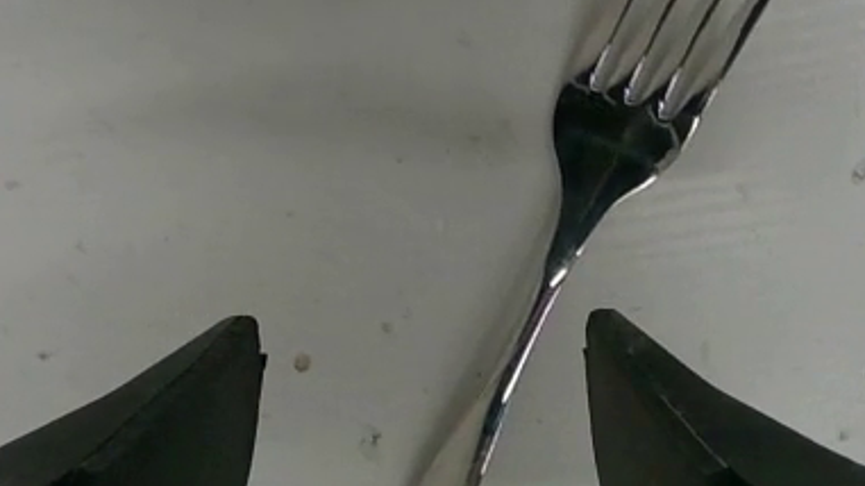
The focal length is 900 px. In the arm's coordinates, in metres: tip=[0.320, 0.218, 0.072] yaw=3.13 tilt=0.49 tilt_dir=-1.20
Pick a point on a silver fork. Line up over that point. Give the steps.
Silver fork: pixel (598, 176)
Spot straight below the gripper: (471, 220)
Offset right in the picture ~ 0.026 m
Offset up in the picture ~ 0.012 m
Picture right, in the arm's axes = (cos(yaw), sin(yaw)) = (cos(3.13), sin(3.13)) = (-1.000, 0.012)
Picture up, in the arm's axes = (-sin(yaw), cos(yaw)) = (-0.012, -1.000)
Move = offset right * picture right + offset up * picture up = 0.026 * (-1.000, 0.012) + 0.012 * (-0.012, -1.000) = (-0.026, -0.012) m
Target = tip + move = (0.320, 0.218) + (-0.026, -0.012) = (0.294, 0.206) m
Length of the move = sqrt((-0.026)**2 + (-0.012)**2) = 0.029 m
Already lined up (within 0.02 m)? 0.029 >= 0.02, so no
